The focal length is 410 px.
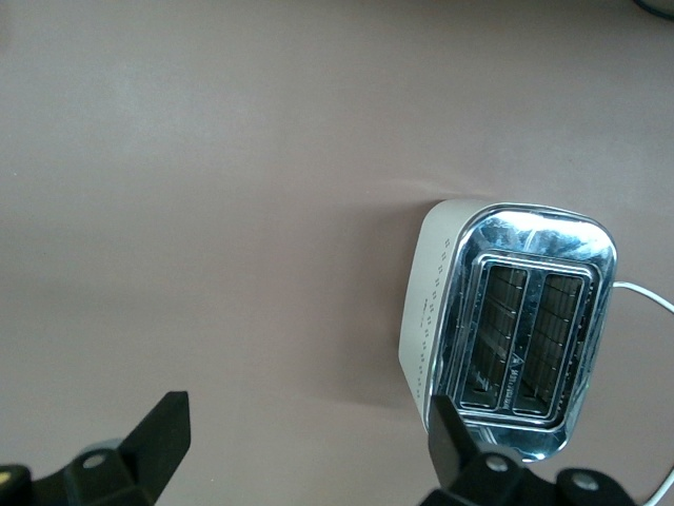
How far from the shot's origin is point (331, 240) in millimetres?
540

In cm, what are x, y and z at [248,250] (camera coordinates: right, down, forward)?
(-12.1, -0.6, 53.9)

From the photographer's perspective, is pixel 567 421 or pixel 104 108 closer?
pixel 567 421

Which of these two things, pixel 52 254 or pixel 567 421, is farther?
pixel 52 254

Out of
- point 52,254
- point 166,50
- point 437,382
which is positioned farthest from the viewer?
point 52,254

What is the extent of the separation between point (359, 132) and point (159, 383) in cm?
43.7

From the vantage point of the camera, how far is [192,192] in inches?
20.67

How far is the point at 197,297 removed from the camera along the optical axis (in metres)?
0.547

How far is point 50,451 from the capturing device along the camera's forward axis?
1.891 ft

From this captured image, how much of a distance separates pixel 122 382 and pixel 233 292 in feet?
0.670

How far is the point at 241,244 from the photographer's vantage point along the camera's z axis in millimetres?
537

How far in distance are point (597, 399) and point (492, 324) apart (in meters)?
0.322

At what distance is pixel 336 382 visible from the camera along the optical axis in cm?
57.2

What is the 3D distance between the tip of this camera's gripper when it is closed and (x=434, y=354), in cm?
24.8

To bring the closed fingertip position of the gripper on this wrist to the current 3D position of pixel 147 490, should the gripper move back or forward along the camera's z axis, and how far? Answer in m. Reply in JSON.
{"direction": "back", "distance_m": 0.045}

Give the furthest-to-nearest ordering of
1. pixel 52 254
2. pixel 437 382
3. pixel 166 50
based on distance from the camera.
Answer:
pixel 52 254 → pixel 166 50 → pixel 437 382

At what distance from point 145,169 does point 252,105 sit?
0.159 m

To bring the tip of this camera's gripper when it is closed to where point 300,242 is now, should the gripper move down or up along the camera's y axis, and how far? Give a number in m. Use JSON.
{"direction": "up", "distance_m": 0.075}

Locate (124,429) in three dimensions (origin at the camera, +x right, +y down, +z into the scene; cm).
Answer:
(-30.6, 24.9, 57.4)

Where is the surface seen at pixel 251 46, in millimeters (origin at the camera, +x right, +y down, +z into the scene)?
(-109, -256, 499)

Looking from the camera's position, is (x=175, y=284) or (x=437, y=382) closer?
(x=437, y=382)

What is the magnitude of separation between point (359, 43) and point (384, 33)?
3.4 centimetres

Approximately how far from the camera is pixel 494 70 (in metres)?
0.511

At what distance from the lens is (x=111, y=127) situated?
510 mm

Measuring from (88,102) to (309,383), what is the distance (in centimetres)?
46.3

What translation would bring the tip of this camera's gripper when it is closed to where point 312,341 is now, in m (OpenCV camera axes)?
(-0.027, 0.059, 0.397)

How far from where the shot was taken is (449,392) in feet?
1.277
